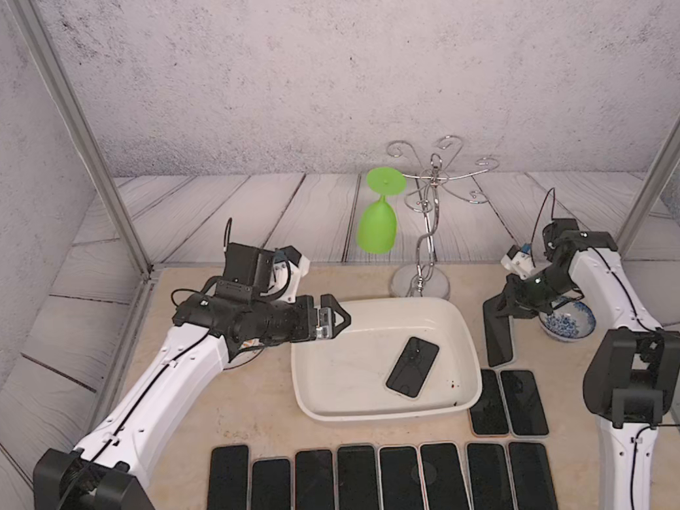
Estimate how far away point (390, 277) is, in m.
1.206
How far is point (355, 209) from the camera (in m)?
1.147
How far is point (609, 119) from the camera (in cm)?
99.0
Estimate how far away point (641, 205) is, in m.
1.115
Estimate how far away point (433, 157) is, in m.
0.925
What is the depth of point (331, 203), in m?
1.137
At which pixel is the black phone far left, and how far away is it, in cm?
(271, 486), 87.8 cm
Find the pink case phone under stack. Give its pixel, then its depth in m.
(417, 353), 1.056 m
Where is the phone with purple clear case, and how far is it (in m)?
(228, 465), 0.901 m
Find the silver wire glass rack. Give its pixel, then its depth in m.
(441, 170), 0.941 m
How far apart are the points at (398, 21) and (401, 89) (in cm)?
12.0
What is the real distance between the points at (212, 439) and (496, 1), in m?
0.928
